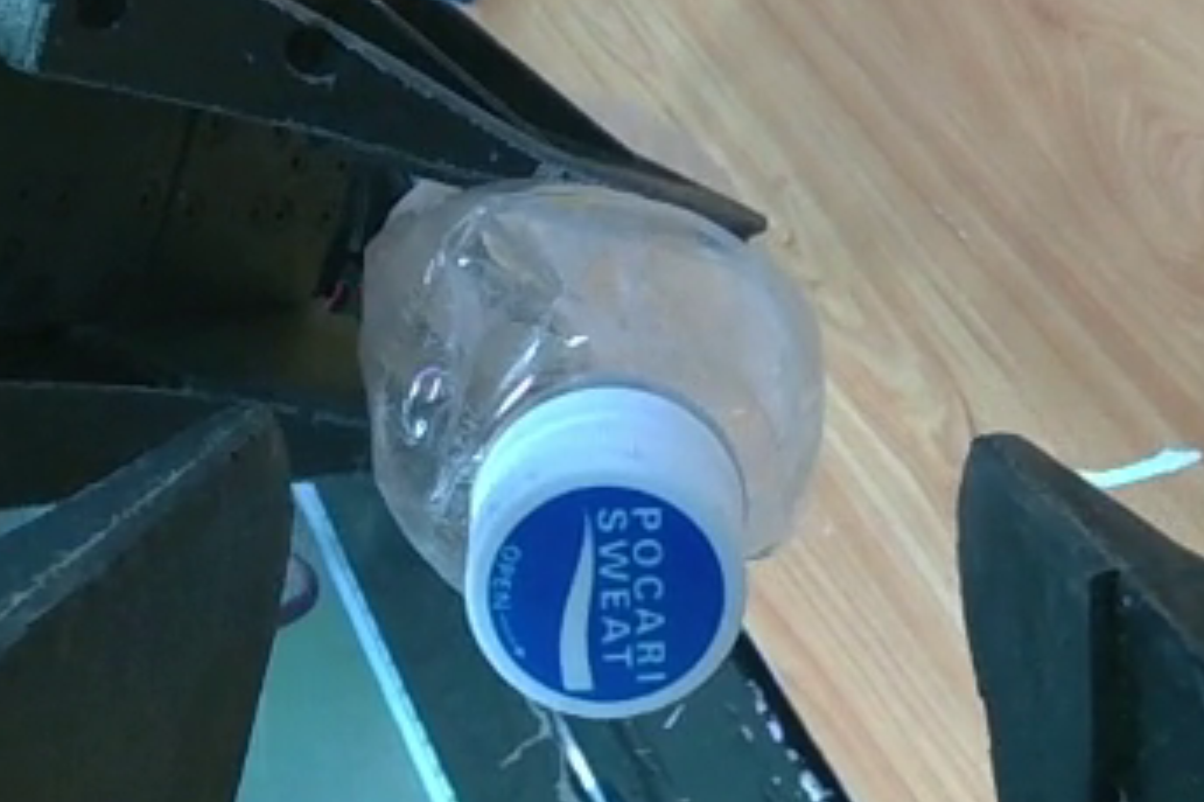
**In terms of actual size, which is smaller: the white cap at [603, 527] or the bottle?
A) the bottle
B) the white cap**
B)

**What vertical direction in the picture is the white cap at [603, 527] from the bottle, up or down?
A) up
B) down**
B)

